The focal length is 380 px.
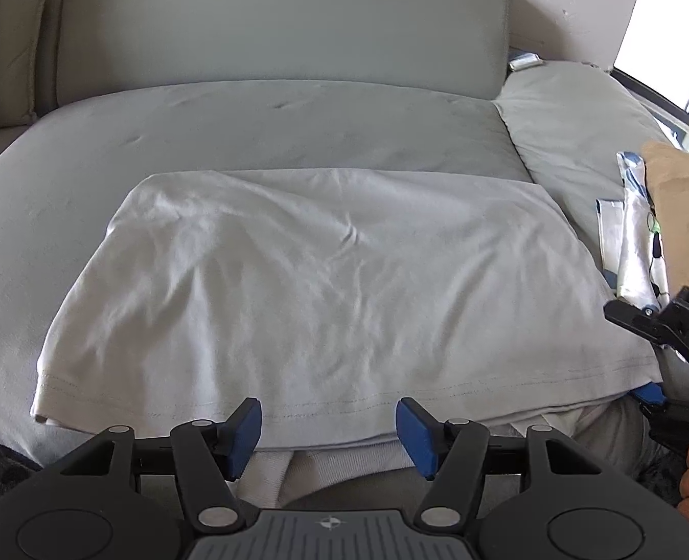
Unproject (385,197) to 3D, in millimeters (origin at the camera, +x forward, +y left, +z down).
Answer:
(341, -37, -75)

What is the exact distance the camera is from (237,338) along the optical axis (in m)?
0.222

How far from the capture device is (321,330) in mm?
232

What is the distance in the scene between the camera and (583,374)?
0.716ft

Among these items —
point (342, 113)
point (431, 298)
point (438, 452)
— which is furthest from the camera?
point (342, 113)

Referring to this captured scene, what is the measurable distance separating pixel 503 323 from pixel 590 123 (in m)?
0.424

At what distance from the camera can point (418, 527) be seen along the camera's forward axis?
0.055m

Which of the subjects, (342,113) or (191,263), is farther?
(342,113)

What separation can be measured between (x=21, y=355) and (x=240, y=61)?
22.46 inches

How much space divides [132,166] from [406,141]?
32.5 cm

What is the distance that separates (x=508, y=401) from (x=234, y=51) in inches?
25.88

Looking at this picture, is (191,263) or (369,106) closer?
(191,263)

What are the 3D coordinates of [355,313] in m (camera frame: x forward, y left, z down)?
(0.244, -0.007, 0.021)

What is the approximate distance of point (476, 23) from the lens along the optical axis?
21.49 inches

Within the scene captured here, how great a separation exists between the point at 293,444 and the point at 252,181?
0.789ft

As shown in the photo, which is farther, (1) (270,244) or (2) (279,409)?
(1) (270,244)

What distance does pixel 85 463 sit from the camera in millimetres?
69

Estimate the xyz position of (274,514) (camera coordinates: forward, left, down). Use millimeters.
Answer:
(58, 12, 41)

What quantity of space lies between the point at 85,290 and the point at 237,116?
333mm

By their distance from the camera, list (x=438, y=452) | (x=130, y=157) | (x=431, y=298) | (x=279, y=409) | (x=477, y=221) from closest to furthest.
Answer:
(x=438, y=452) < (x=279, y=409) < (x=431, y=298) < (x=477, y=221) < (x=130, y=157)

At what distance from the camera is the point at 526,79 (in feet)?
1.838

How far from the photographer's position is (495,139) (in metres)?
0.494

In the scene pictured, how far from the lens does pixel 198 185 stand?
1.054 feet
